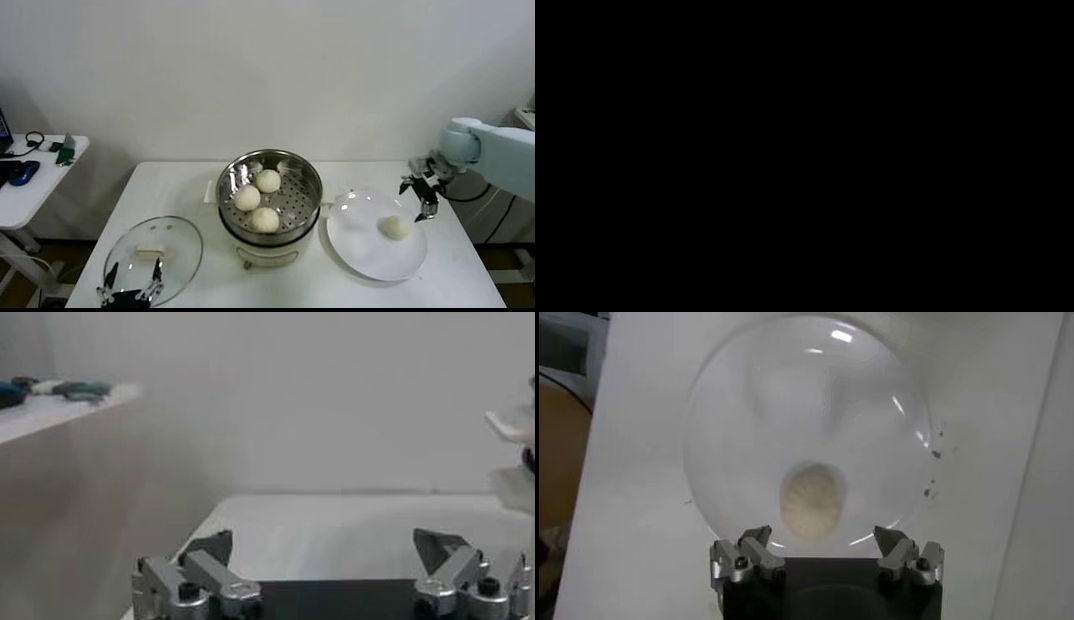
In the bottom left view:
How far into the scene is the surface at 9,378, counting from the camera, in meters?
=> 0.850
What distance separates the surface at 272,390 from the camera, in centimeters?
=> 73.3
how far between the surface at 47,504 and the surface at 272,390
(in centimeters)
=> 51.0
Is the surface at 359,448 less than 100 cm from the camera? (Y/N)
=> Y.
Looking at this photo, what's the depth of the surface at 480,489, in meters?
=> 0.696
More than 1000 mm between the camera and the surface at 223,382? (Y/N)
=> N.
